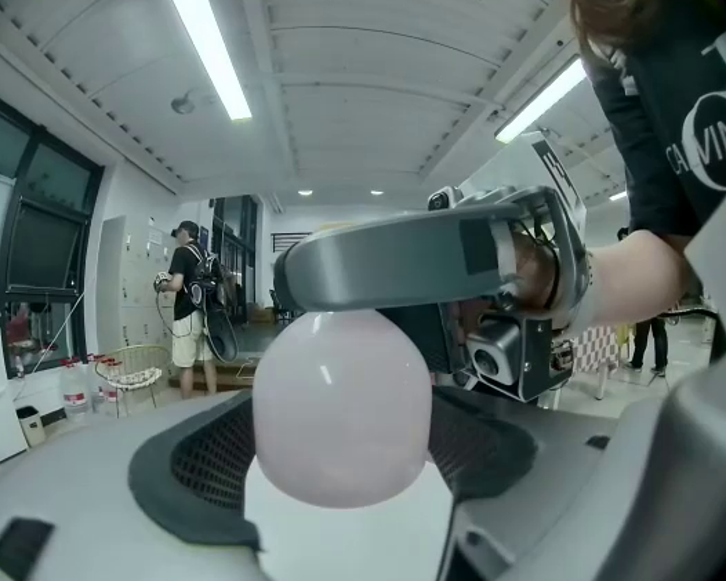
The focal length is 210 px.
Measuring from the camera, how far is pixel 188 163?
1.995 meters

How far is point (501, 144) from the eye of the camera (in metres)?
2.144

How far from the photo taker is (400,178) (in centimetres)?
299.9

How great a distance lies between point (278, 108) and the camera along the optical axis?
138.0cm

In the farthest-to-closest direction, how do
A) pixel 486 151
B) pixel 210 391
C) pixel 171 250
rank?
pixel 486 151, pixel 171 250, pixel 210 391

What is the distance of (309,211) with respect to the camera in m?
5.649

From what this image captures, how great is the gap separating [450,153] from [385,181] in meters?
1.042

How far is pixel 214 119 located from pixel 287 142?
0.837 m

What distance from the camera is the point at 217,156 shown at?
80.51 inches

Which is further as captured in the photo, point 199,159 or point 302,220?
point 302,220

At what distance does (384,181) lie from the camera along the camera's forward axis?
2.967 meters

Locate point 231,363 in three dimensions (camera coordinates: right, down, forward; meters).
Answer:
(-1.649, 0.937, 2.253)

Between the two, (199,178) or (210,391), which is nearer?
(210,391)

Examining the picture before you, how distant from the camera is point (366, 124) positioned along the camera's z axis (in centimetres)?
196.1

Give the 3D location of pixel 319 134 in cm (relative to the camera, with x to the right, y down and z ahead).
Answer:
(-47.1, -181.5, 204.8)

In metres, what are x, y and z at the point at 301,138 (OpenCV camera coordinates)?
(-0.691, -1.801, 2.069)

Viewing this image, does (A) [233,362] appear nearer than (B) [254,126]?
No

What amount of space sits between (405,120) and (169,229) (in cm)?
346.4

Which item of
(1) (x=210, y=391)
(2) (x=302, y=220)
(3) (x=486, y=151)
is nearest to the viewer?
(1) (x=210, y=391)

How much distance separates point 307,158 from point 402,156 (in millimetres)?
1295

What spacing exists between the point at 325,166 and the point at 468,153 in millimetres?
2023

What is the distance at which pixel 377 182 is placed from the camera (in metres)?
2.951

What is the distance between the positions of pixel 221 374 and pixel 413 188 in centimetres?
374.3
